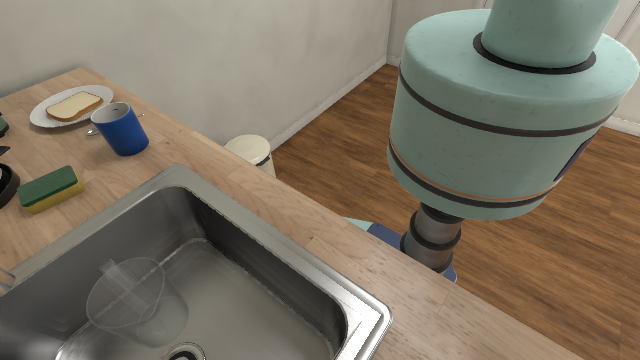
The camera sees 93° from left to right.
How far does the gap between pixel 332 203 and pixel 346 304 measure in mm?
1294

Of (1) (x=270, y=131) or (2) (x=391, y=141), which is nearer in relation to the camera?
(2) (x=391, y=141)

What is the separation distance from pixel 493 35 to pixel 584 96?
0.497 ft

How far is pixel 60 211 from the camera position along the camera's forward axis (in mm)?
584

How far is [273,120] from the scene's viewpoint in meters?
1.95

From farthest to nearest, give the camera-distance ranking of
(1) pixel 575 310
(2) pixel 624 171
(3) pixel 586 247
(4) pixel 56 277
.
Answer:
1. (2) pixel 624 171
2. (3) pixel 586 247
3. (1) pixel 575 310
4. (4) pixel 56 277

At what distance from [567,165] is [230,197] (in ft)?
1.92

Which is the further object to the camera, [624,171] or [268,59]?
[624,171]

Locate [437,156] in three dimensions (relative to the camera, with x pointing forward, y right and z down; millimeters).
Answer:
(515, 200, -40)

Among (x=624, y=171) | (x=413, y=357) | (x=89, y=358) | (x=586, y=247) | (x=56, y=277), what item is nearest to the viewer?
(x=413, y=357)

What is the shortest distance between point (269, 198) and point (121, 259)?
0.33 m

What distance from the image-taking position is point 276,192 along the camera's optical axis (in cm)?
59.4

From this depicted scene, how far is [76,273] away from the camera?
1.801ft

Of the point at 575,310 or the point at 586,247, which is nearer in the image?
the point at 575,310

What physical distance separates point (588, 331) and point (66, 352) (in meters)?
1.72

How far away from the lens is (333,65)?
221.9 cm

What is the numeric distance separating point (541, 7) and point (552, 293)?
1.40 meters

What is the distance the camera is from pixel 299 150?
2058 millimetres

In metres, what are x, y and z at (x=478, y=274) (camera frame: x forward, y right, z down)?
(1.407, 0.737, 0.439)

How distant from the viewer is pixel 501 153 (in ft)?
1.49

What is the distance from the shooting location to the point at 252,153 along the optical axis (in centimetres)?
147.8

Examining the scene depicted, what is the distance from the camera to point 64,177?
602 millimetres

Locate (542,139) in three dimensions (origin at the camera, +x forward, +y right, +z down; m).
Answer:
(0.426, 0.313, -0.057)
